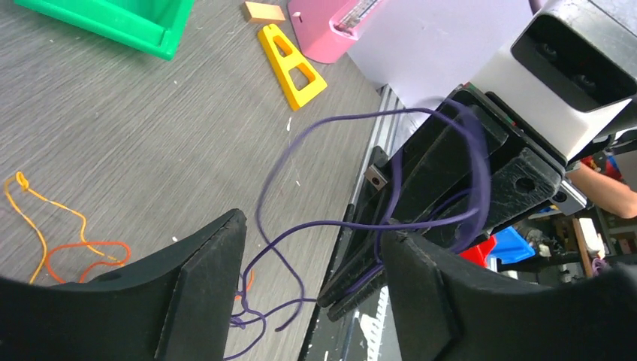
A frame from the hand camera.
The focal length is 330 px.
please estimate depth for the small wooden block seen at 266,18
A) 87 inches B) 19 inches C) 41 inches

B

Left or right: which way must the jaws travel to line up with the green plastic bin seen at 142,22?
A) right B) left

B

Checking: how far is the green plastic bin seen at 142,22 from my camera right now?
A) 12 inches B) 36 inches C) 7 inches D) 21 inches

A

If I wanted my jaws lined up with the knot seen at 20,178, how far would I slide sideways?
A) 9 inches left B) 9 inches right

A

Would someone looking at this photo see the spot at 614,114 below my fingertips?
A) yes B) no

B

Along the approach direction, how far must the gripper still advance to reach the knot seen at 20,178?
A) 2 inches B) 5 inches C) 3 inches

C

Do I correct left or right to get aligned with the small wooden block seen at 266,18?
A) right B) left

B

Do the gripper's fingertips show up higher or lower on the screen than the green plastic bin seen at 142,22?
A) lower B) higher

A

